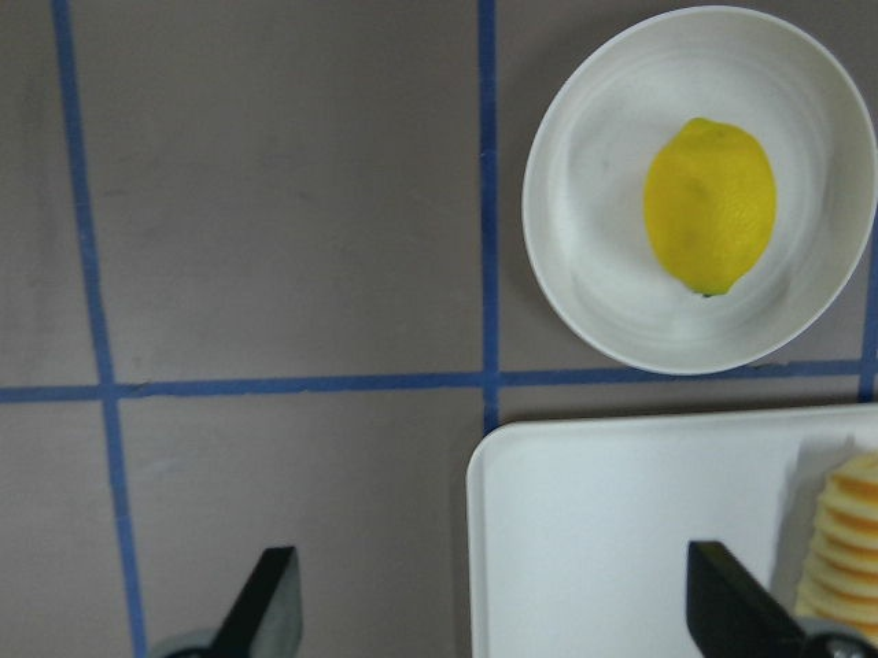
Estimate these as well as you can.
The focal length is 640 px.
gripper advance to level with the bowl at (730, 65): 22.0 cm
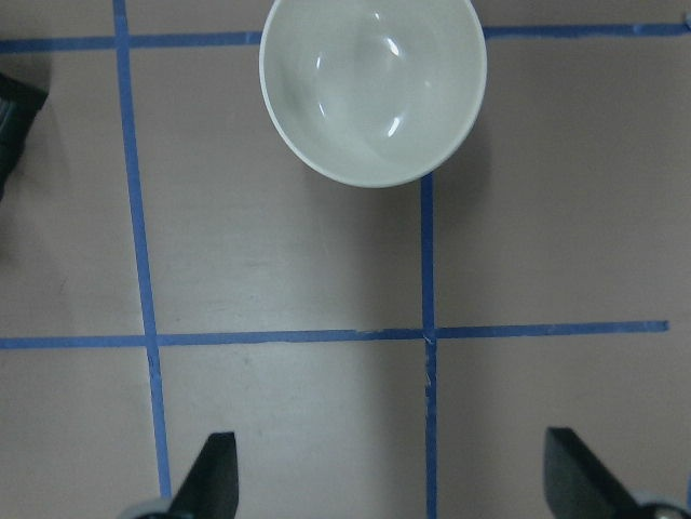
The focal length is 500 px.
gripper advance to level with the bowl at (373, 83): 25.8 cm
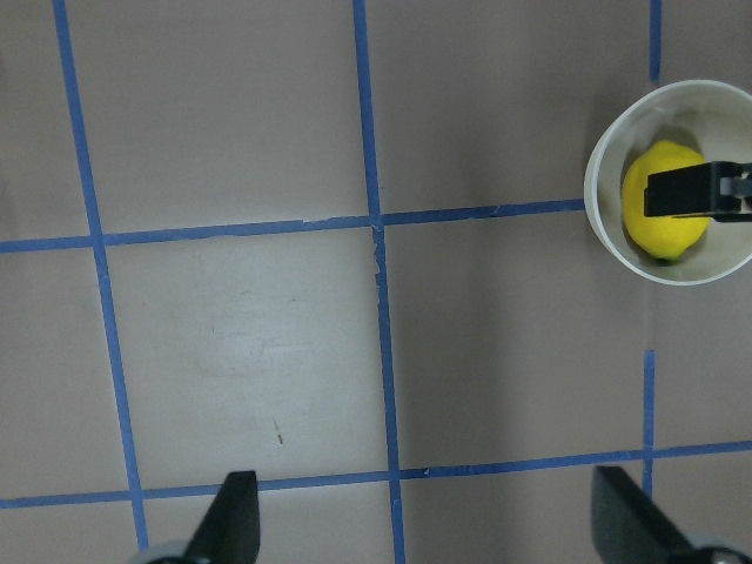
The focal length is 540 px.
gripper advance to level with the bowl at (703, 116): 29.4 cm
